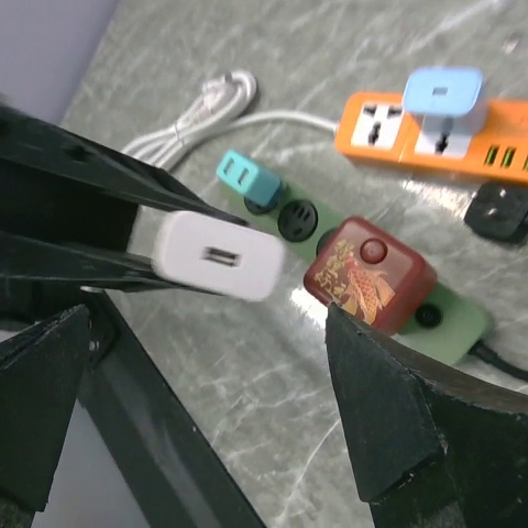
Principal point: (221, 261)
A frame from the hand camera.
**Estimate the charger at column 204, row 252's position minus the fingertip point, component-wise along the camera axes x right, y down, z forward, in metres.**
(-0.001, -0.022, 0.011)

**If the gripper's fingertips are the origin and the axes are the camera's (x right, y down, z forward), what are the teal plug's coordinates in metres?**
(0.030, -0.081, 0.186)

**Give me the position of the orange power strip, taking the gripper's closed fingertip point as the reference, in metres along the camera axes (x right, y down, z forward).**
(0.192, -0.091, 0.119)

